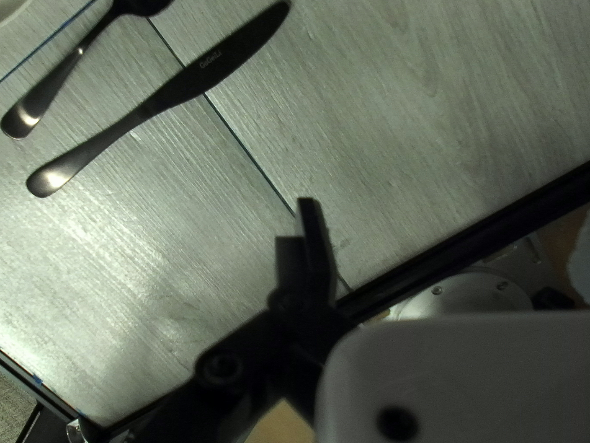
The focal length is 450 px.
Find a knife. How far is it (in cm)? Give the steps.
Pixel: (228, 55)
Edge pixels: (32, 193), (287, 14)
Apparent size = sqrt((287 - 32)^2 + (193 - 14)^2) = 312 px
True size ≈ 24.0 cm
Depth = focal length * true size / apparent size = 450 * 24.0 / 312 = 34.6 cm
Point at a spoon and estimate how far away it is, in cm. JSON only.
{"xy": [41, 93], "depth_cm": 32.4}
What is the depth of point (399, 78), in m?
0.33
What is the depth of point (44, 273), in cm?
39.5
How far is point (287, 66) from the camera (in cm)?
32.1
